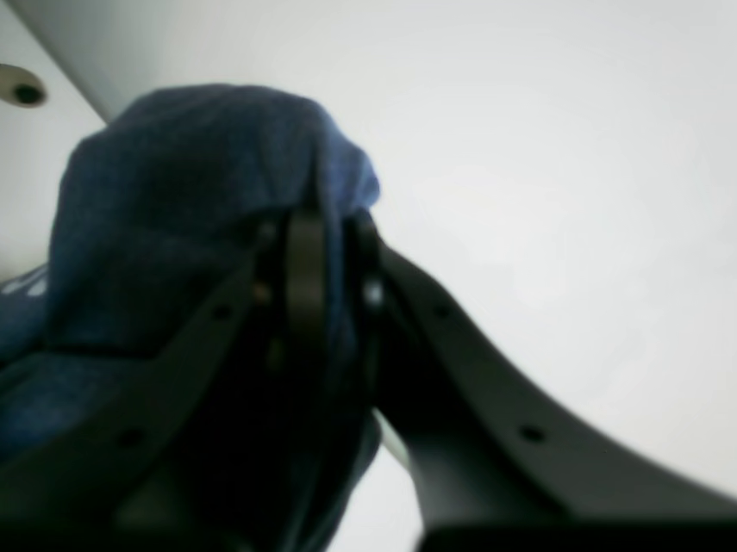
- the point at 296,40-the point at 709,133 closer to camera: The point at 709,133
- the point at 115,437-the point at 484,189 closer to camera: The point at 115,437
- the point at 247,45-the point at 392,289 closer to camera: The point at 392,289
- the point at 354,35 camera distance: 50.7 centimetres
